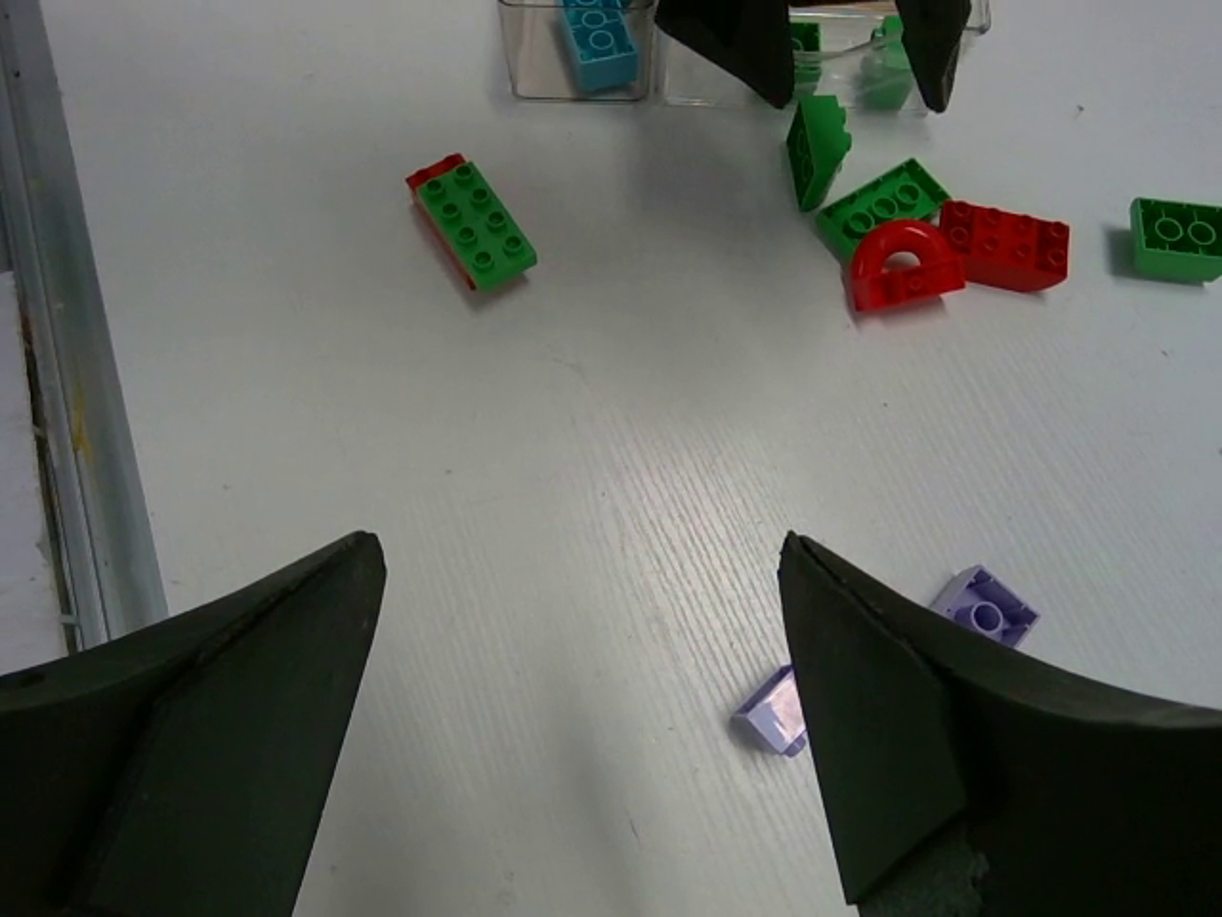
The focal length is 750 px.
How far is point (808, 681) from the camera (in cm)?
13.0
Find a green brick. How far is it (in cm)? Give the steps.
Location: (816, 144)
Edge pixels: (819, 96), (819, 205)
Size in pixels = 205 − 96 = 109 px
Actual size ≈ 5.4 cm
Distance = focal length × actual size ÷ size in pixels = 750 × 5.4 ÷ 109 = 37.2 cm
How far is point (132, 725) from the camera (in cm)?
7.4
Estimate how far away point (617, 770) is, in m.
0.305
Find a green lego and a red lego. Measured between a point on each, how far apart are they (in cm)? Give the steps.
Green lego: at (1177, 237), depth ≈ 36.5 cm
Red lego: at (1016, 253), depth ≈ 35.9 cm
Difference across the image ≈ 8.4 cm
Depth difference = 36.5 − 35.9 = 0.6 cm
Total distance = √(difference across the image² + depth difference²) = √(8.4² + 0.6²) = 8.4 cm
